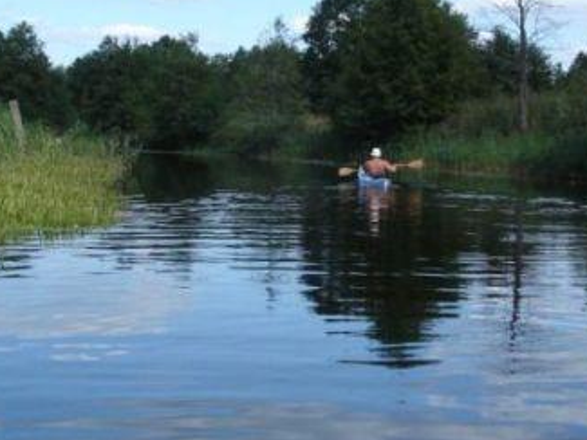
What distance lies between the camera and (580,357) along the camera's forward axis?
31.2 ft

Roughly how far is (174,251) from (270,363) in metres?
7.68

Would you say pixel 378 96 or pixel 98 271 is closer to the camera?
pixel 98 271

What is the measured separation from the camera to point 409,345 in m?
9.89

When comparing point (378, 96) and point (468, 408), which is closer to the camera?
point (468, 408)

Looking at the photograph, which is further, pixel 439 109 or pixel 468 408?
pixel 439 109

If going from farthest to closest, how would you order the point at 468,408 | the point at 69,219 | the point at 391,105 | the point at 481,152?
the point at 391,105 > the point at 481,152 > the point at 69,219 > the point at 468,408

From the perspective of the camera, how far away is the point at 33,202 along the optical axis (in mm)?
19706

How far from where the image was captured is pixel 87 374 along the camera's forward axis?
8.66 m

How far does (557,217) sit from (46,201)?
1032cm

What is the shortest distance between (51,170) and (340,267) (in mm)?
11990

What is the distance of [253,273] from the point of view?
1461 cm

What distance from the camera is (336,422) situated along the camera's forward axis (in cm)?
737

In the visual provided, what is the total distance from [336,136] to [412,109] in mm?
10270

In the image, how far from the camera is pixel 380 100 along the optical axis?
62.4 metres

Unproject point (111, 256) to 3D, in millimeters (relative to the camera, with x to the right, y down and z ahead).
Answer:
(-2440, 492, 15922)

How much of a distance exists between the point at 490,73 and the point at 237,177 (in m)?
35.9

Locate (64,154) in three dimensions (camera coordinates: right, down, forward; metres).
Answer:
(-5.75, -1.65, 29.69)

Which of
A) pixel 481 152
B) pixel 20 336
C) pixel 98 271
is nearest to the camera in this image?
pixel 20 336

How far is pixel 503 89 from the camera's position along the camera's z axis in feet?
249

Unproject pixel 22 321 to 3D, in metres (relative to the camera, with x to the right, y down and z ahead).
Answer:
(-2.42, 0.91, 10.68)

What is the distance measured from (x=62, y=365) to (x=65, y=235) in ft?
32.3

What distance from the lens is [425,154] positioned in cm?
5600
